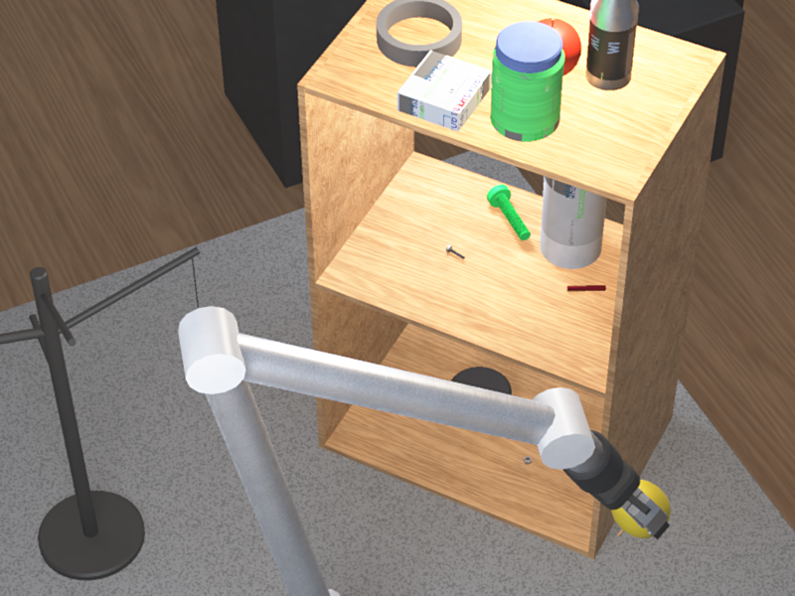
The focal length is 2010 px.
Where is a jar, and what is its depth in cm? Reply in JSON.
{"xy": [527, 81], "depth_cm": 207.1}
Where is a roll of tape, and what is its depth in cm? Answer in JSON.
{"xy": [417, 10], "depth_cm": 227.4}
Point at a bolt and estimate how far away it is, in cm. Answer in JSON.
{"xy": [503, 202], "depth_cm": 249.7}
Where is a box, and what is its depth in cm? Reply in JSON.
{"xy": [443, 90], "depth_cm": 215.7}
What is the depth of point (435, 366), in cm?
276.1
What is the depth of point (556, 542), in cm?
256.7
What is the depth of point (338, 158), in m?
2.37
